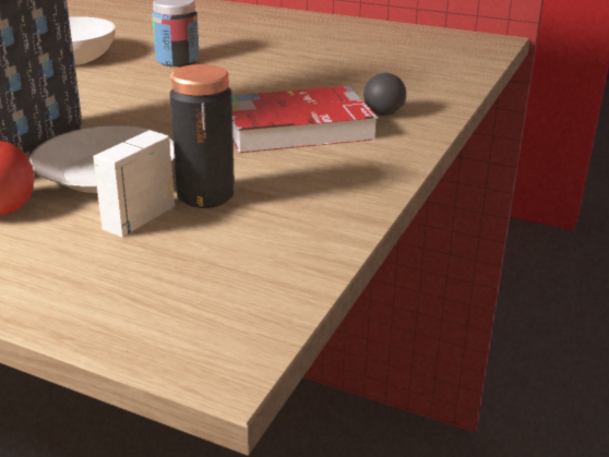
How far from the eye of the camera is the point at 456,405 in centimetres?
181.4

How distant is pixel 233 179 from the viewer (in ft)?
2.695

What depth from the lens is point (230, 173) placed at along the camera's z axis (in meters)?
0.813

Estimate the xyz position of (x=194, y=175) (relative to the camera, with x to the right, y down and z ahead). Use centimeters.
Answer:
(-11.1, -5.4, 79.3)

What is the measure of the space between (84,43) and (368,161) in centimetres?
51.9

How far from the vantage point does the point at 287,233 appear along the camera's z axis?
2.542 feet

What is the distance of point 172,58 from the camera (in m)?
1.203

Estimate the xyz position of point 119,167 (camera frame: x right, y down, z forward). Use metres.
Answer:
(-0.173, -0.057, 0.731)

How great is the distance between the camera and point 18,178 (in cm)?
76.9

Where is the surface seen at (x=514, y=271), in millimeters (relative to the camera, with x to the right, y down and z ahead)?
(639, 129, 2421)

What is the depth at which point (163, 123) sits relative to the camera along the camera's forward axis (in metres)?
1.016

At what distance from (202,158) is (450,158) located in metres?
0.341

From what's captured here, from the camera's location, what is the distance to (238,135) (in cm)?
93.8

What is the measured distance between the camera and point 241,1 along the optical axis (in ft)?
5.163
